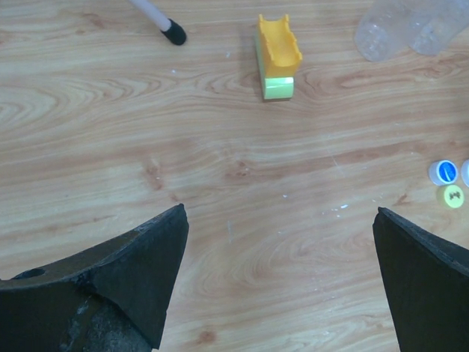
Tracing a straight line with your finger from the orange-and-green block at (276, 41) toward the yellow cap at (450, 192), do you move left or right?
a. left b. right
b
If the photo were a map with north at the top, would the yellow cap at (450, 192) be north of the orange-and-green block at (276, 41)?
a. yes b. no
b
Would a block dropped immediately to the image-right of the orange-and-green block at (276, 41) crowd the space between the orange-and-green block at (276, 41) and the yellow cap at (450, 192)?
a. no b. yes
b
